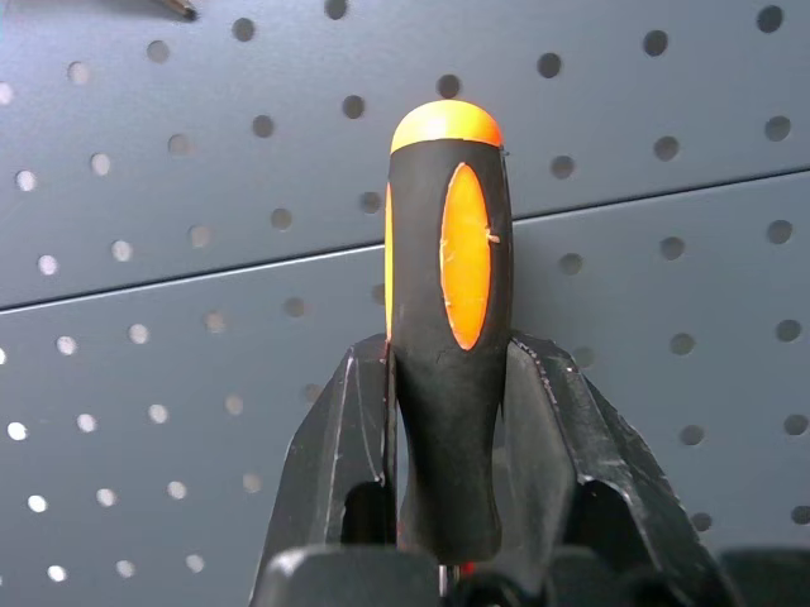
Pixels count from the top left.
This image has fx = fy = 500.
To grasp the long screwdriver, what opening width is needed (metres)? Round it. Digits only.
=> 0.02
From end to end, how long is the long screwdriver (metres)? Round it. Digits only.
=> 0.08
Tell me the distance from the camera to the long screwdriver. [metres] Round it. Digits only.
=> 0.09
